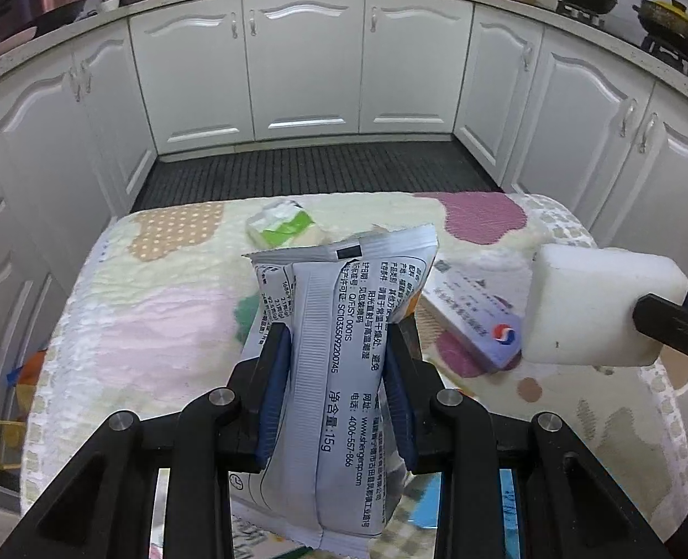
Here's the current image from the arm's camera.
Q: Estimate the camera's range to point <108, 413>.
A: Approximately 19.7 cm.
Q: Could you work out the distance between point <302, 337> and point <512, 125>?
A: It comes to 124.6 cm.
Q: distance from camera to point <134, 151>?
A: Maybe 104.8 cm.
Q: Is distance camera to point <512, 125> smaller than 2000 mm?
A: Yes.
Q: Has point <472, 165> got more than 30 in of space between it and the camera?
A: Yes.
